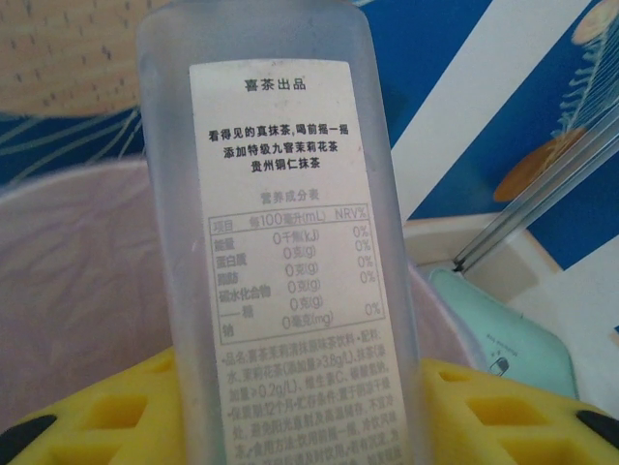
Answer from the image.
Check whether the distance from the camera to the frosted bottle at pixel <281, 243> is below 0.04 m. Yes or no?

no

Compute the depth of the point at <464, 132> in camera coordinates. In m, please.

Roughly 0.443 m.

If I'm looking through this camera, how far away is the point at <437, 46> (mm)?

Roughly 322 mm.

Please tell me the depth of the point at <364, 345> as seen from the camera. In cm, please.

That's 6.8 cm.

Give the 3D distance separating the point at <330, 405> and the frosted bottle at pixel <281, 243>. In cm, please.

That's roughly 2.9 cm.

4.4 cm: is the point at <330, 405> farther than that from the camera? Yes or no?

yes

